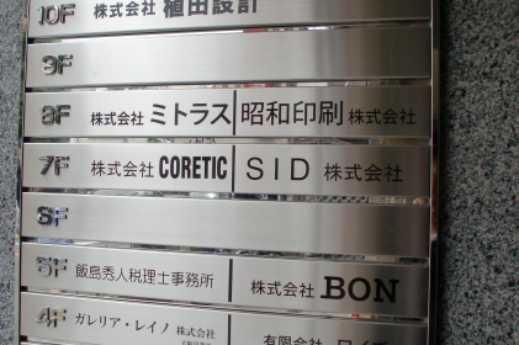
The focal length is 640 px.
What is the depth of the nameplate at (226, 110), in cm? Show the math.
Edges: (26, 110), (429, 110)
Real size ≈ 38.8 cm
Size in the image = 429 - 26 = 403 px
Depth = focal length · real size / size in the image = 640 · 38.8 / 403 = 61.6 cm
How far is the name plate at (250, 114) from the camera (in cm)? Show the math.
Edges: (25, 111), (429, 111)
Real size ≈ 39.0 cm
Size in the image = 429 - 25 = 404 px
Depth = focal length · real size / size in the image = 640 · 39.0 / 404 = 61.8 cm
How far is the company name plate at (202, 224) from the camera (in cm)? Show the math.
Edges: (23, 217), (427, 232)
Real size ≈ 39.0 cm
Size in the image = √((427 - 23)² + (232 - 217)²) = 404 px
Depth = focal length · real size / size in the image = 640 · 39.0 / 404 = 61.8 cm
